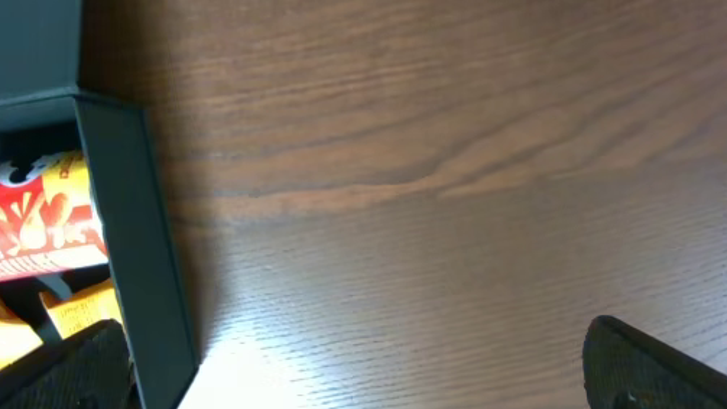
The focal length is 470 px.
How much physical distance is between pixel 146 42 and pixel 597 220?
1.060 ft

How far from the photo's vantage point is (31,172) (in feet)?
0.711

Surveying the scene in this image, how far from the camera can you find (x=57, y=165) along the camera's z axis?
219mm

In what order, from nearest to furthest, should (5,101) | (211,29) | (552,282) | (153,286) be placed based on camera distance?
(5,101) < (153,286) < (211,29) < (552,282)

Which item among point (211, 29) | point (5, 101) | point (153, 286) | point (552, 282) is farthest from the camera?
point (552, 282)

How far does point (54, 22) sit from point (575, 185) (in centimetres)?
32.3

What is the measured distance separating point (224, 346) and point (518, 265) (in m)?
0.207

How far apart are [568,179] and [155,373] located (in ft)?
0.912

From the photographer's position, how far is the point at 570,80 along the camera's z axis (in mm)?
317

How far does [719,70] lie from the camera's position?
0.326m

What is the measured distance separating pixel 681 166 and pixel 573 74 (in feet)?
0.337

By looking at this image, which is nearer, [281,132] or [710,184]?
[281,132]

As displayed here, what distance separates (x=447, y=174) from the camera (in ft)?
1.038

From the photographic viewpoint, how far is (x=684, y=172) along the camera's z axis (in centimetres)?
33.2

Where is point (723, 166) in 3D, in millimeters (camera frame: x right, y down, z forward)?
(253, -27, 335)

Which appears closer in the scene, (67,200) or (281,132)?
(67,200)

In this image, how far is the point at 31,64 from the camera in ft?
0.682

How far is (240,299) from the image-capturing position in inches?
12.32

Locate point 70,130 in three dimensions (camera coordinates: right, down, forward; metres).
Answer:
(-0.185, -0.046, 0.287)

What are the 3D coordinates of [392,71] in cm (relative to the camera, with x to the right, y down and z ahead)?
(1.9, -8.7, 30.4)

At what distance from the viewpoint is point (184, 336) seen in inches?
10.62

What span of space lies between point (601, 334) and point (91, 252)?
0.722ft

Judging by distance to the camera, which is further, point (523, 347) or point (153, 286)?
point (523, 347)
